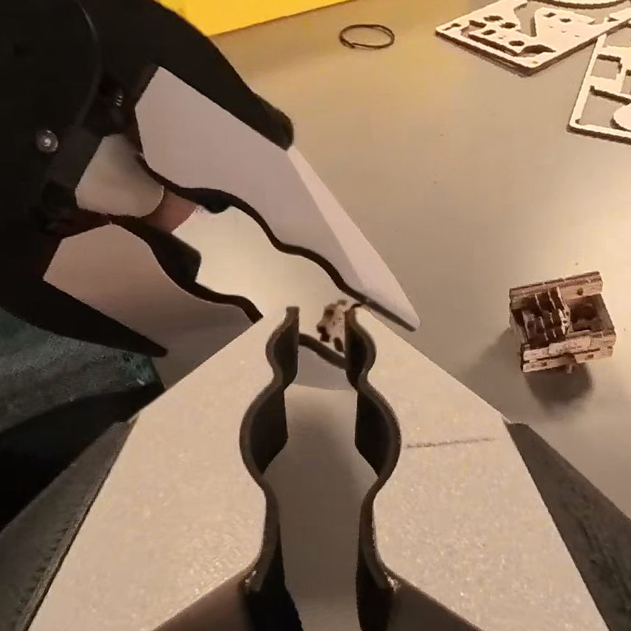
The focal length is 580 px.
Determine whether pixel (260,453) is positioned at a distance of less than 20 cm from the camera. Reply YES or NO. YES.
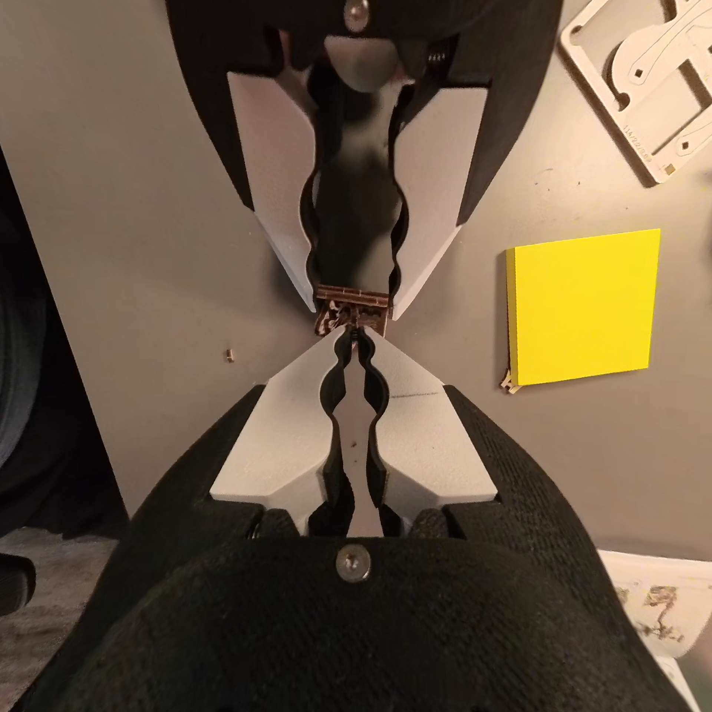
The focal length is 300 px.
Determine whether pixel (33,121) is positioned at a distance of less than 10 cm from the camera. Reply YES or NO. NO.
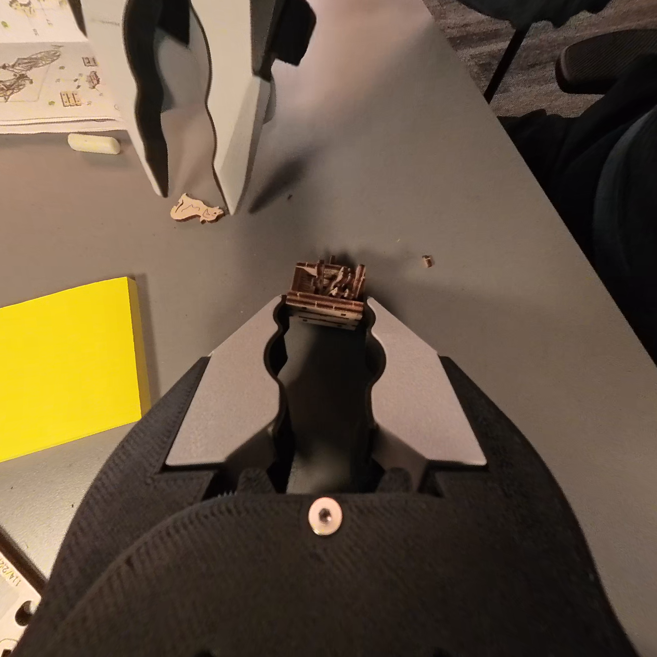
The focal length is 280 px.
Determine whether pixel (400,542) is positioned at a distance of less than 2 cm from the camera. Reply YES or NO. NO.
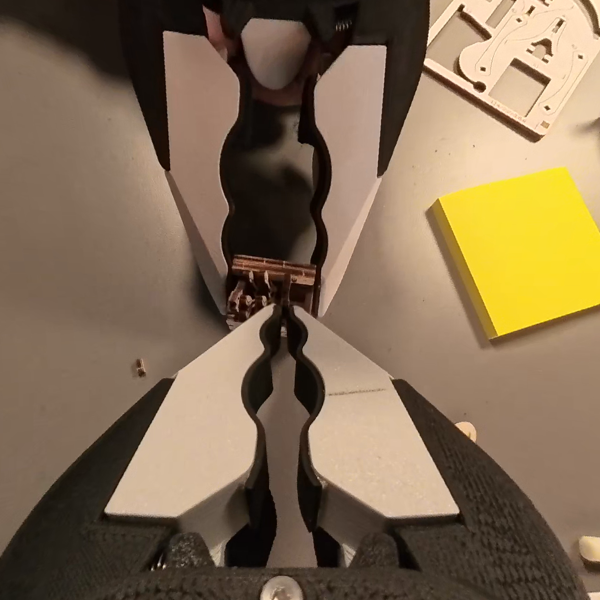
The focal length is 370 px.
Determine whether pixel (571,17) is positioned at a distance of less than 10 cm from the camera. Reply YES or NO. NO.
